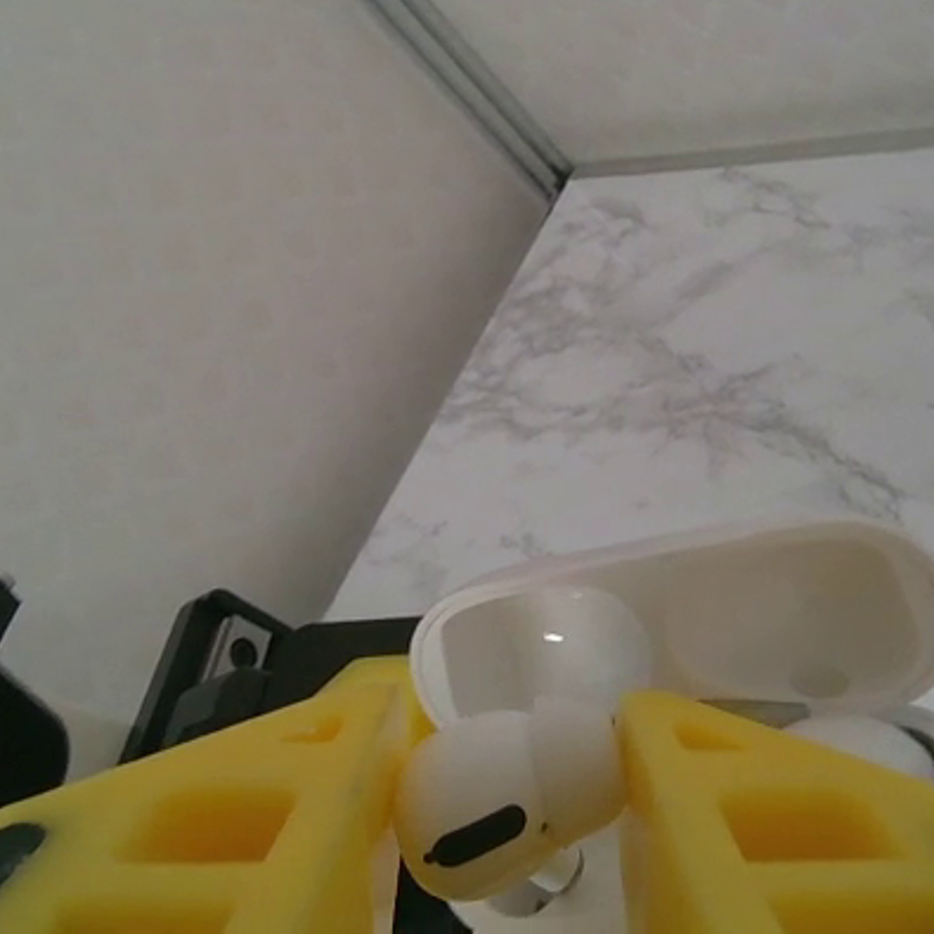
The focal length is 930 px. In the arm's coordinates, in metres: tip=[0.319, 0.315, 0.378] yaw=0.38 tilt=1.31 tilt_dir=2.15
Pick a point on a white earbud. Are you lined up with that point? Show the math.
White earbud: at (502, 786)
Going straight down, the gripper lands at: (519, 717)
Gap right in the image ≈ 0.003 m
Gap up in the image ≈ -0.010 m
Image right, in the arm's axes = (cos(yaw), sin(yaw)) = (cos(0.38), sin(0.38)) = (0.929, 0.371)
Image up, in the arm's axes = (-sin(yaw), cos(yaw)) = (-0.371, 0.929)
Move = gap right × image right + gap up × image up = 0.003 × (0.929, 0.371) + (-0.010) × (-0.371, 0.929) = (0.006, -0.008) m
New position = tip + move = (0.319, 0.315) + (0.006, -0.008) = (0.325, 0.307) m
Distance to move = √(0.006² + (-0.008)²) = 0.010 m
Lined up (within 0.02 m)? 0.010 < 0.02, so yes
